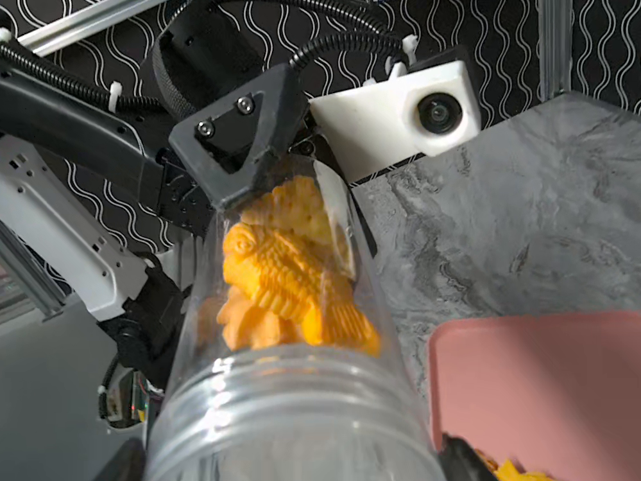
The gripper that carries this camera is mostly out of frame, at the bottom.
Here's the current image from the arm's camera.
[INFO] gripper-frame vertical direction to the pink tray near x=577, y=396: down
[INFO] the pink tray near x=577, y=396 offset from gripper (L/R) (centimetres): right 25.3
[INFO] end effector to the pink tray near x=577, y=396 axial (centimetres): 22.2
